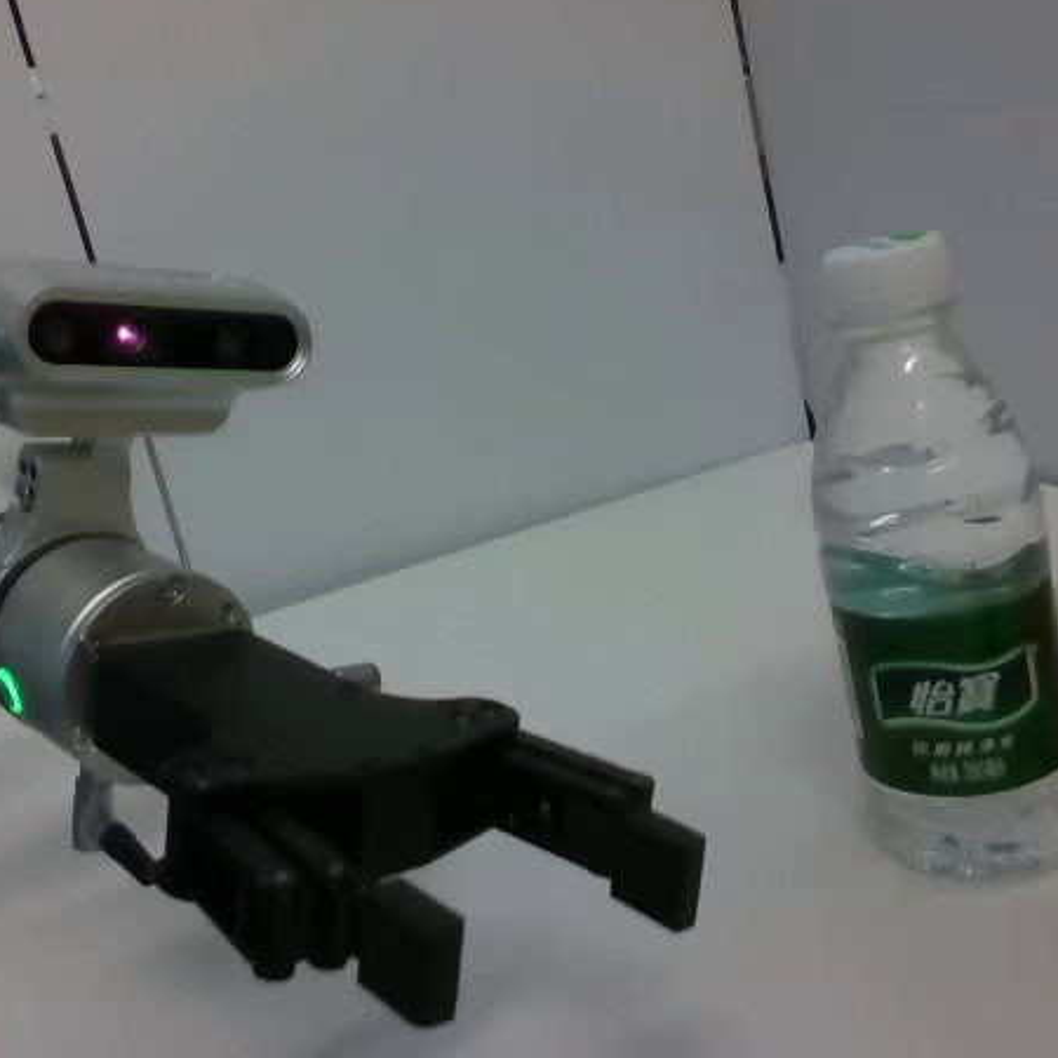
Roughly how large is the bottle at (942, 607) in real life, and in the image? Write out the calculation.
Actual span ≈ 18.0 cm
Opposite edges: (891, 235), (979, 878)
Span in pixels = √((979 - 891)² + (878 - 235)²) = 649 px
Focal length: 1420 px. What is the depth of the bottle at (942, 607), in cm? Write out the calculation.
Depth = focal length × actual span / span in pixels = 1420 × 18.0 / 649 = 39.4 cm
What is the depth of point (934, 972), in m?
0.372
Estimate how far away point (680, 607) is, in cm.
68.1
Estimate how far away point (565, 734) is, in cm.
57.0
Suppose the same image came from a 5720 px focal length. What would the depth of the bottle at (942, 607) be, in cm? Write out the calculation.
Depth = focal length × actual span / span in pixels = 5720 × 18.0 / 649 = 158.6 cm
